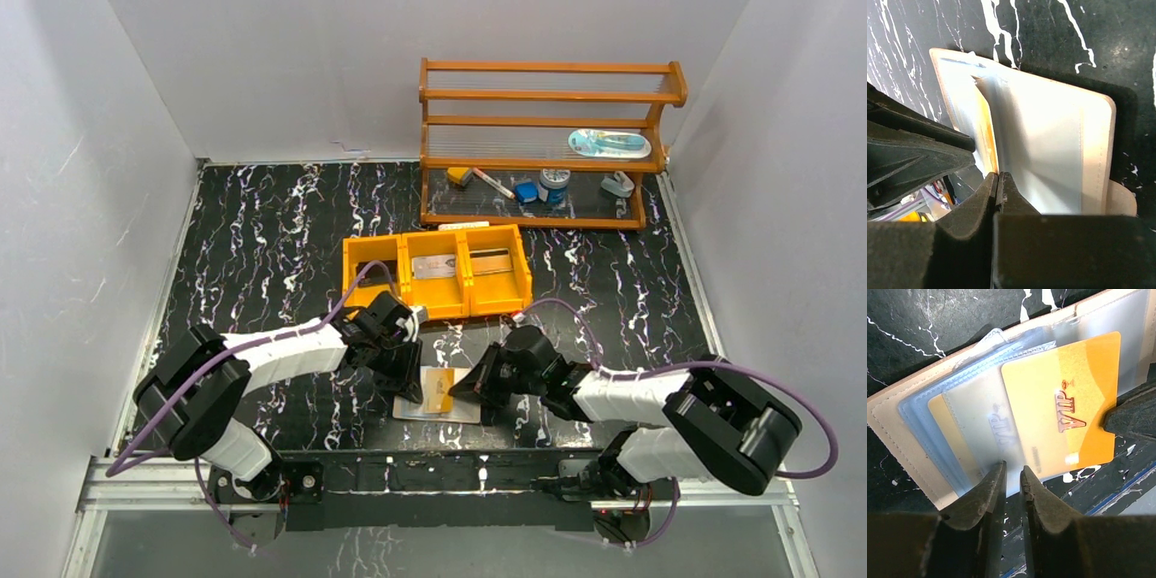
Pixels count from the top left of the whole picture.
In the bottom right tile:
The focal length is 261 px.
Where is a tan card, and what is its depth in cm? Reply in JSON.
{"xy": [944, 430], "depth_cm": 11.8}
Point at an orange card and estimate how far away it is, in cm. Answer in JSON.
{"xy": [1054, 409], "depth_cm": 13.5}
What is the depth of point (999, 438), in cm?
13.5
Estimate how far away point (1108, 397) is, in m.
0.134
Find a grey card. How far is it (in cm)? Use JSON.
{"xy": [988, 426], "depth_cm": 12.8}
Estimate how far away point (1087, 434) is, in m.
0.149
